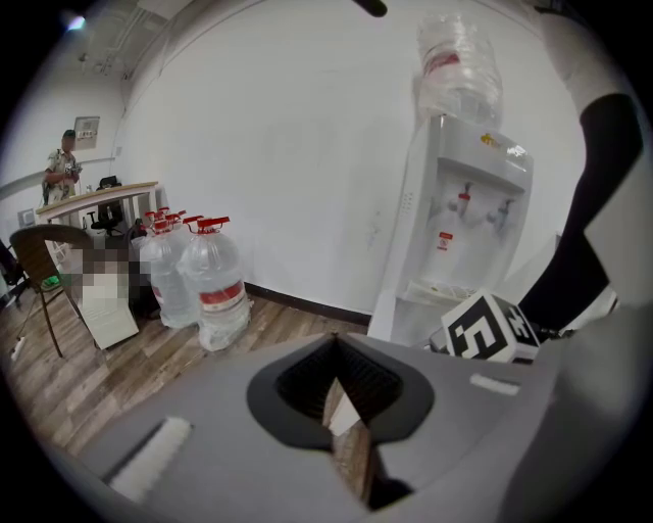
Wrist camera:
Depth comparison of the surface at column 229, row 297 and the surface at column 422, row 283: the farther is the surface at column 229, row 297.
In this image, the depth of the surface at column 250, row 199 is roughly 26.5 inches.
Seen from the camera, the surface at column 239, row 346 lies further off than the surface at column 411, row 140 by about 5.7 inches.
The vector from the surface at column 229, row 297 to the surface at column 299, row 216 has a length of 18.0 inches.
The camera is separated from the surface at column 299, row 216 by 25.4 inches.
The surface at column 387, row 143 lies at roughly 18.2 inches from the camera.
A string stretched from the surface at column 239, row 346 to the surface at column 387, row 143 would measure 39.6 inches.
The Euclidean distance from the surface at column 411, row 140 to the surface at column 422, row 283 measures 18.8 inches.
